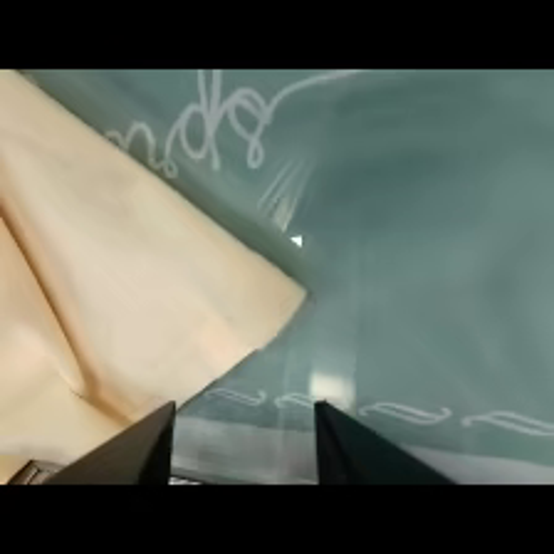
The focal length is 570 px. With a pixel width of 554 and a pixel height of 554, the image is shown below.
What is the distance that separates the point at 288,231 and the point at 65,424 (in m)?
0.223

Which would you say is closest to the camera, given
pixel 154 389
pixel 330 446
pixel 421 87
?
pixel 421 87

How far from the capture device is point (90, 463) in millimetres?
141

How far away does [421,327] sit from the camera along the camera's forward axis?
176mm

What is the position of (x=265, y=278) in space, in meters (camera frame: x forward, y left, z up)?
(0.191, -0.009, 0.010)

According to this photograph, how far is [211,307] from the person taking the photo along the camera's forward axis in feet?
0.704

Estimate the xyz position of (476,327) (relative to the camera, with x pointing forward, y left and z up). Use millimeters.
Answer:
(168, -70, -6)

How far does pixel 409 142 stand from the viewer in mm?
138

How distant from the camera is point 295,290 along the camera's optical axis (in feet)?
0.619

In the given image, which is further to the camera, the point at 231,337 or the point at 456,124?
the point at 231,337

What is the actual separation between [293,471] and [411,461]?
0.136 meters

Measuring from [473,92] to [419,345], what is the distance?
82 mm

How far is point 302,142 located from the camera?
5.95 inches

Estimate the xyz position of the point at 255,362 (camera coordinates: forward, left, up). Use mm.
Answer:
(229, -6, -22)

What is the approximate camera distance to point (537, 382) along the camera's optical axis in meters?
0.172

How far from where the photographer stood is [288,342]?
0.694 feet

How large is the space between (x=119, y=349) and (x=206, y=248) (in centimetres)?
9.5

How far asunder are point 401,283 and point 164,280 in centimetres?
9.1

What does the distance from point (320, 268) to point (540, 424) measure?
8.7 centimetres

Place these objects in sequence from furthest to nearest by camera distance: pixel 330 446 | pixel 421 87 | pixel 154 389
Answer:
pixel 154 389
pixel 330 446
pixel 421 87

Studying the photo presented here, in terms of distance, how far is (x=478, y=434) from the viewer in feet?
0.653

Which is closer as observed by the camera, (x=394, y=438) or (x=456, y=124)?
(x=456, y=124)

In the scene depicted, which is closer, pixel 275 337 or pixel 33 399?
pixel 275 337
